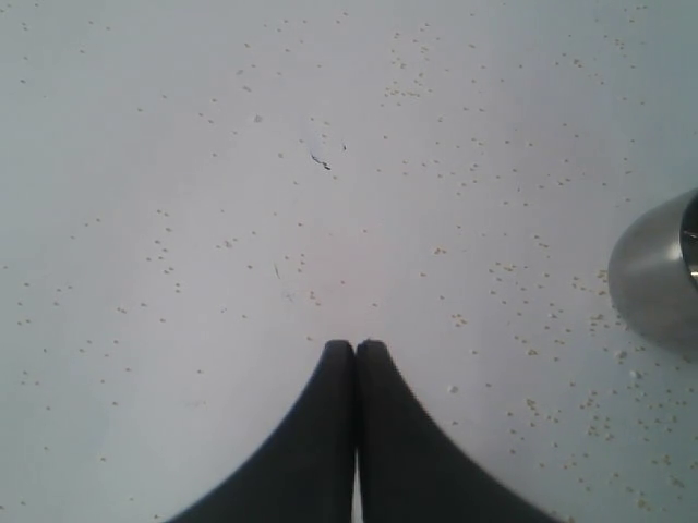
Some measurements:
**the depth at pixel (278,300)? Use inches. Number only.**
11.7

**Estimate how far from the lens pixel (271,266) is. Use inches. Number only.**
11.9

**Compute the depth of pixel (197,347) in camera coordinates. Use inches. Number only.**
11.4

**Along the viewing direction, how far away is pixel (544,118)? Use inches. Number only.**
12.7

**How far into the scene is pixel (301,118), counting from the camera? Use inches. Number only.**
12.8

